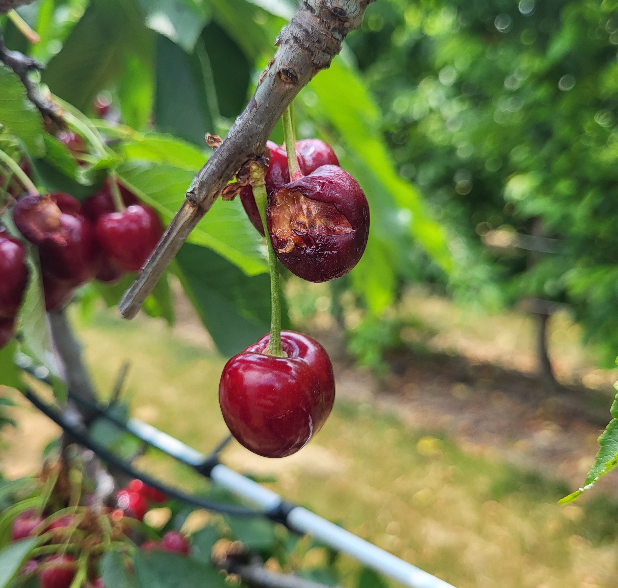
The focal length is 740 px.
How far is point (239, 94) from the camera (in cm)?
29.3
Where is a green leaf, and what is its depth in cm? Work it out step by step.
Location: (211, 227)
Edge pixels: (125, 163), (267, 265)
Size in the image = √((267 - 125)² + (265 - 163)²) = 175 px
Actual size ≈ 4.8 cm
Distance = focal length × actual size / size in the image = 740 × 4.8 / 175 = 20.3 cm
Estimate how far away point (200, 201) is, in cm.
13.6
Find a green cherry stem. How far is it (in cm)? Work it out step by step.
Location: (272, 263)
Edge pixels: (257, 163), (279, 356)
Size in the image = √((279 - 257)² + (356 - 163)²) = 194 px
Actual size ≈ 3.8 cm
Distance = focal length × actual size / size in the image = 740 × 3.8 / 194 = 14.5 cm
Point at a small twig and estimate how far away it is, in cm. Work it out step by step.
Location: (119, 382)
Edge pixels: (111, 404), (126, 361)
Size in the image = √((126 - 111)² + (404 - 361)²) = 46 px
Actual size ≈ 2.0 cm
Distance = focal length × actual size / size in the image = 740 × 2.0 / 46 = 32.2 cm
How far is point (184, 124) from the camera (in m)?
0.29
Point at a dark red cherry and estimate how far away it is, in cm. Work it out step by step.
Location: (277, 395)
Edge pixels: (241, 443), (317, 343)
Size in the image = √((317 - 241)² + (443 - 343)²) = 126 px
Actual size ≈ 2.6 cm
Distance = focal length × actual size / size in the image = 740 × 2.6 / 126 = 15.3 cm
